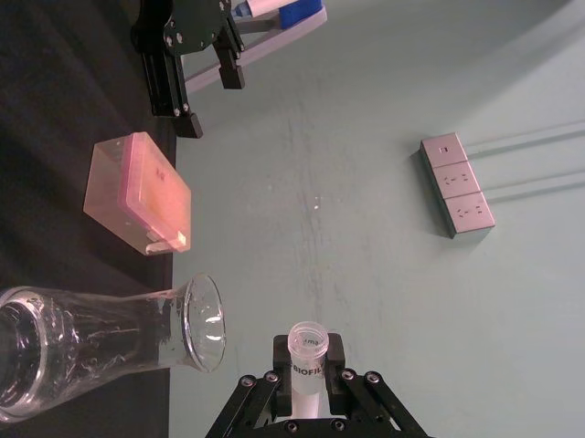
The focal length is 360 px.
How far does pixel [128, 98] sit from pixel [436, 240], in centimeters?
66.4
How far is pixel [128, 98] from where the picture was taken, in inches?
17.3
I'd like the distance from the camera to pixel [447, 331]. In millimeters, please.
716
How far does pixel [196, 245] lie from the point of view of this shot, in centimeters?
88.5
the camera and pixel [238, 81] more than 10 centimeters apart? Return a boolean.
True
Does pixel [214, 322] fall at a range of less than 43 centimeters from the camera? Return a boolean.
True
